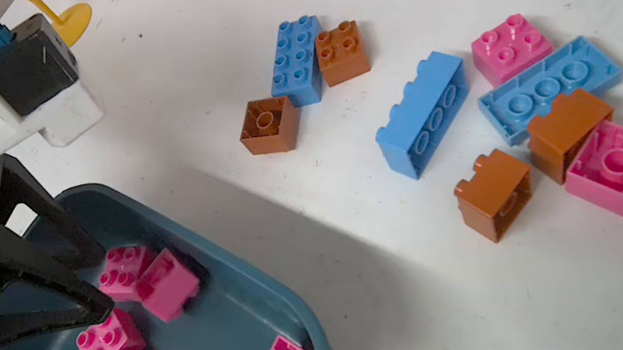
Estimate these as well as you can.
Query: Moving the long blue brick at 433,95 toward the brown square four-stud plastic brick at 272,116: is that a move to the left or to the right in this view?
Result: Left
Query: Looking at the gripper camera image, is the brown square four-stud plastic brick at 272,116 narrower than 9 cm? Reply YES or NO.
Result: YES
